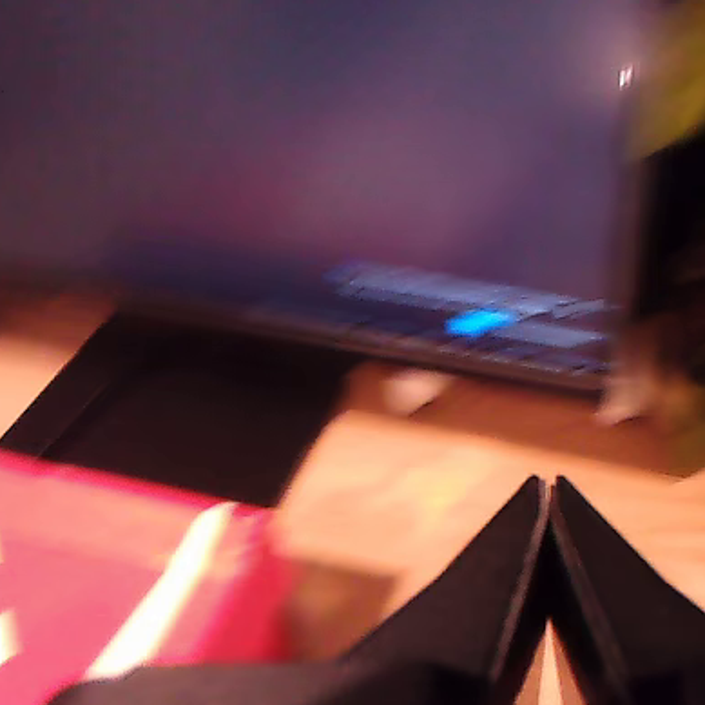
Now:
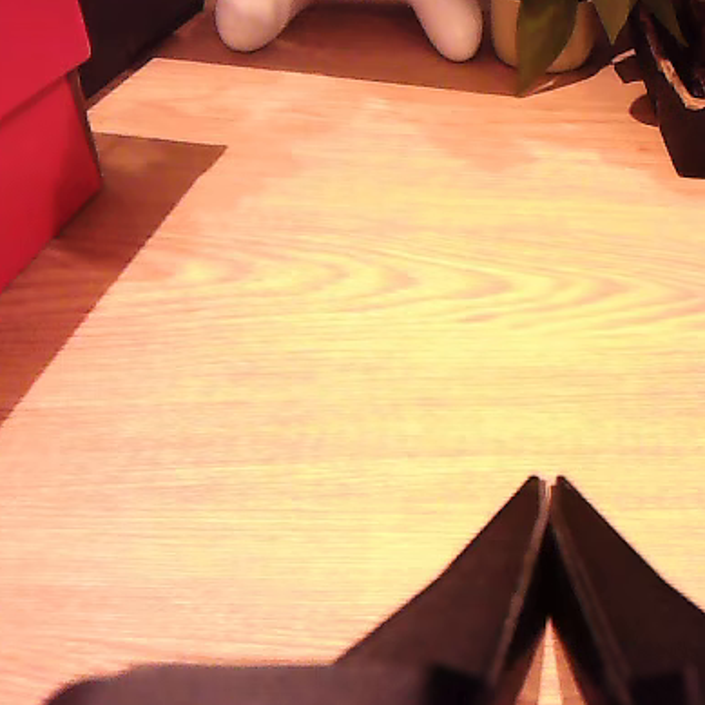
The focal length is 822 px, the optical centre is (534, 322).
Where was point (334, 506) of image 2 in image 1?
out of view
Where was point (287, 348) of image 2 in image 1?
out of view
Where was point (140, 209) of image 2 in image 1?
hidden
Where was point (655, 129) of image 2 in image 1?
out of view
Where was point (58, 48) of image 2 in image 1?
[270, 605]
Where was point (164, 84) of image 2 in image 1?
[344, 464]
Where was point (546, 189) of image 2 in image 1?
out of view
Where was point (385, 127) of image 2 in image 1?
hidden
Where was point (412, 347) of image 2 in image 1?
out of view
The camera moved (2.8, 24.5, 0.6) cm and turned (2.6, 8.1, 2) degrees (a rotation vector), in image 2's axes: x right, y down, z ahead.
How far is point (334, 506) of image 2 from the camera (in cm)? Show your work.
Same point in image 1: out of view, so can't triangulate
Depth by eye ≈ 24.7 cm
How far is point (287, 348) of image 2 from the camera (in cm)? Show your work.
Same point in image 1: out of view, so can't triangulate
Depth by eye ≈ 30.0 cm
